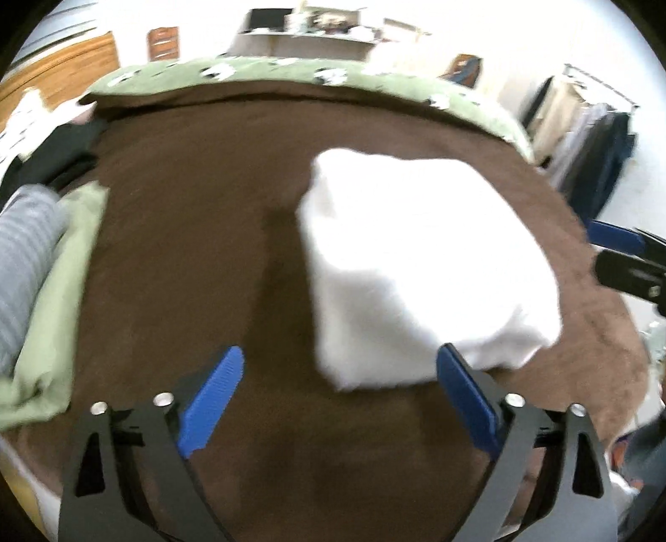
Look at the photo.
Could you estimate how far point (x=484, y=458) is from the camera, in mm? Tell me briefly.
From where the picture was taken, point (x=484, y=458) is about 149 mm away.
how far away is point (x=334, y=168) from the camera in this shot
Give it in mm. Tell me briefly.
The estimated depth of point (x=334, y=168) from the camera is 251 mm.
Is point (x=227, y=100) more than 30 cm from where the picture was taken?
Yep.
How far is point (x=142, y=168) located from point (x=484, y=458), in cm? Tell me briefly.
The segment joining point (x=142, y=168) and point (x=484, y=458) has a length of 64.0 cm.
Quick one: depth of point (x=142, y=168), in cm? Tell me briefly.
In this image, the depth of point (x=142, y=168) is roughly 36.4 cm.
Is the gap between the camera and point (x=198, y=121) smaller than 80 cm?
Yep.
